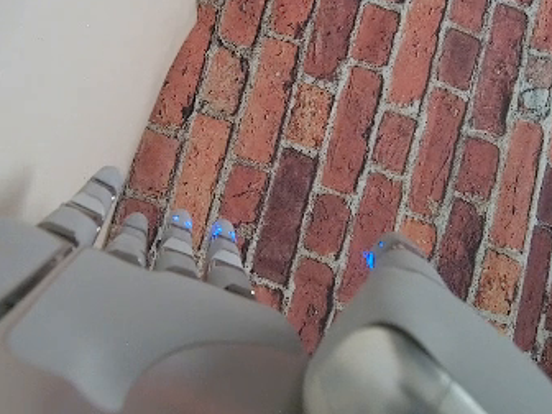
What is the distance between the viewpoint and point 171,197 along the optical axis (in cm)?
51.5

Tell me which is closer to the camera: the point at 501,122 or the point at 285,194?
the point at 285,194

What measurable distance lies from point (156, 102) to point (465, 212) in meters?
0.494

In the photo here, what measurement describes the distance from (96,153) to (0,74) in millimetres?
156

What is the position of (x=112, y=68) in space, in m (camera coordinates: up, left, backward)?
(0.102, 0.131, -0.268)

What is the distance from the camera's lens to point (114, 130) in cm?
31.9

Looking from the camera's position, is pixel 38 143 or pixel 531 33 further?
pixel 531 33

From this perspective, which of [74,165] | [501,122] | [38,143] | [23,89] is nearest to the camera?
[23,89]

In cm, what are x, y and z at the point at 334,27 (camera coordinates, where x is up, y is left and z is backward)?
(25.7, -8.6, -57.1)

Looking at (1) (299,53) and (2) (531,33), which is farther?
(2) (531,33)

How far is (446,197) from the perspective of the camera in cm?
61.0

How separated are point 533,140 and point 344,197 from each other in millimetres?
316

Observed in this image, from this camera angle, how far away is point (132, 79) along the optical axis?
1.081 feet

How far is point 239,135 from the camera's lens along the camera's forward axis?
540 mm

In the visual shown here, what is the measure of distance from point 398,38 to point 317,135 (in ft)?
0.623

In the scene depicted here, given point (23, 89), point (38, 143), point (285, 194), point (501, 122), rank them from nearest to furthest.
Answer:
1. point (23, 89)
2. point (38, 143)
3. point (285, 194)
4. point (501, 122)

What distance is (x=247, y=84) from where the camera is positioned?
54.4 cm

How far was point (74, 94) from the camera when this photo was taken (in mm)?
215

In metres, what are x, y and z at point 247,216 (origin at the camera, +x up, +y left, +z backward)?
(-0.012, 0.046, -0.541)

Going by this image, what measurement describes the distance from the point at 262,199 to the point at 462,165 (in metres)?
0.315

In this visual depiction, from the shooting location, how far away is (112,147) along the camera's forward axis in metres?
0.329

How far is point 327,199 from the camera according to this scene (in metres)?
0.568

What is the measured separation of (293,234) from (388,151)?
187 millimetres
